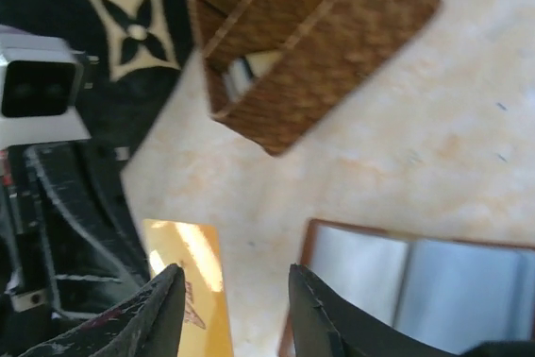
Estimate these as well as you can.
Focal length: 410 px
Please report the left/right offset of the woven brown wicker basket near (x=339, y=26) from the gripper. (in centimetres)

Around 7.0cm right.

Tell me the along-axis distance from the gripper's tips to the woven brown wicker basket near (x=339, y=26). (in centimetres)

21.6cm or so.

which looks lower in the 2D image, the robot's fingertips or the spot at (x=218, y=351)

The spot at (x=218, y=351) is lower in the 2D image.

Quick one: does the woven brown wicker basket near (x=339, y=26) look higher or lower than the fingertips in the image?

In the image, the woven brown wicker basket near (x=339, y=26) appears higher than the fingertips.

